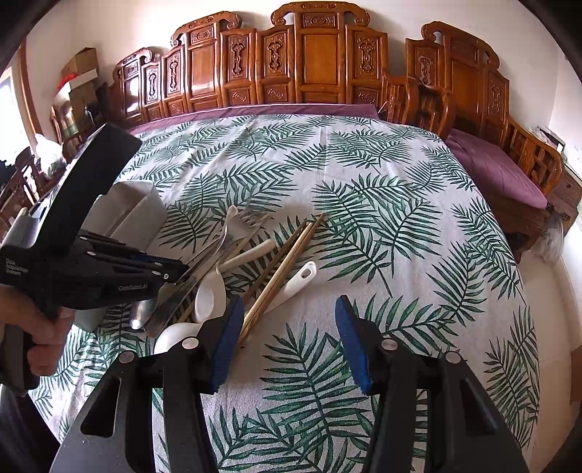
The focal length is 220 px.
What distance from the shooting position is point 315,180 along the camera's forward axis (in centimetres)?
30.6

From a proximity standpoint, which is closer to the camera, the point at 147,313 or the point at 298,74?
the point at 147,313

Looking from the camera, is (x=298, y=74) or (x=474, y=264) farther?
(x=298, y=74)

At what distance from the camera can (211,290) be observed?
0.594ft

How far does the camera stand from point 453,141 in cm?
61.3

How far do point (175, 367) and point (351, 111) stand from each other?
1.061 metres

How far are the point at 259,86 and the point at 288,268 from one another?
1191 millimetres

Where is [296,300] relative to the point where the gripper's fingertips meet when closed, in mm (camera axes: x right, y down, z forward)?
(5, 11, 61)

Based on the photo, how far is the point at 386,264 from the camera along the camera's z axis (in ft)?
0.681

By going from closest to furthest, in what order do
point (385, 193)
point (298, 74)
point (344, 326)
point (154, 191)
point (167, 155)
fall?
point (344, 326)
point (154, 191)
point (385, 193)
point (167, 155)
point (298, 74)

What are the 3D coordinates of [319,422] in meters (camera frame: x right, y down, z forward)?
(0.021, 0.126, 0.122)

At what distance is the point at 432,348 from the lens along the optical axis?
14.7 centimetres

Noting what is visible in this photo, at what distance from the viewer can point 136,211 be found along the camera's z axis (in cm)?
21.2

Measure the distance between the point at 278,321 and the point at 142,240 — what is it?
0.191m

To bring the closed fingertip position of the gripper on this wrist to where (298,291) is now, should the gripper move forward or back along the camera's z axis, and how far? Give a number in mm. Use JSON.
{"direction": "forward", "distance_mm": 67}

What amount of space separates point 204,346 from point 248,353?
0.319 feet

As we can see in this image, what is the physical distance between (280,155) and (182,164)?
19.0 centimetres

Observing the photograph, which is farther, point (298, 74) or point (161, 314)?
point (298, 74)

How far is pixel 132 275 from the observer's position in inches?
4.32

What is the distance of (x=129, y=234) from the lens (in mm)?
208

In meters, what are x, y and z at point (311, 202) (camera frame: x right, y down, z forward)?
(0.027, -0.053, 0.274)

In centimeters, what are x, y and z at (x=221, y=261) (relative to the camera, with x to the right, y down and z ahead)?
(-6.7, 1.6, 21.6)

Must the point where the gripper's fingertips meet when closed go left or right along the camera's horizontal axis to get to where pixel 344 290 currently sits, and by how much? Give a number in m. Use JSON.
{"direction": "right", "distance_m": 0.048}

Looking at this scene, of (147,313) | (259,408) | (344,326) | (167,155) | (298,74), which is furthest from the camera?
(298,74)

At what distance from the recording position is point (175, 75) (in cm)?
99.2

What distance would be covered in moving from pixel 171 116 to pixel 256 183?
139.2 centimetres

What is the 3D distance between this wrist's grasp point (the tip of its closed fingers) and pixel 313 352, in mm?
58
